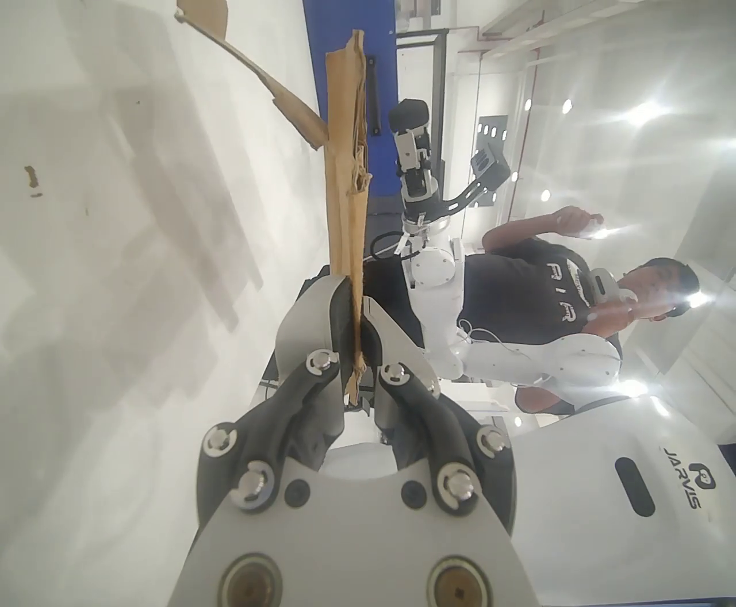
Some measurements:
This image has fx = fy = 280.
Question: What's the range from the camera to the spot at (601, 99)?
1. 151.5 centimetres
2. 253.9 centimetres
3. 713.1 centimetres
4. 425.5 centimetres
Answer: 4

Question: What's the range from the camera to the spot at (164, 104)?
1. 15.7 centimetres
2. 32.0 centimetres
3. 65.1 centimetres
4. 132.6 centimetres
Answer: 1

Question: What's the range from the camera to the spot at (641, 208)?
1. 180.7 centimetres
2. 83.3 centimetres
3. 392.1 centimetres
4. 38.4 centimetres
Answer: 3

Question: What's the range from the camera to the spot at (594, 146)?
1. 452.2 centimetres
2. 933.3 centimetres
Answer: 1

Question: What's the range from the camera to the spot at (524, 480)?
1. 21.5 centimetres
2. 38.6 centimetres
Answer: 2

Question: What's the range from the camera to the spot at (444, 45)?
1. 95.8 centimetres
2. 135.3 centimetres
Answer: 2

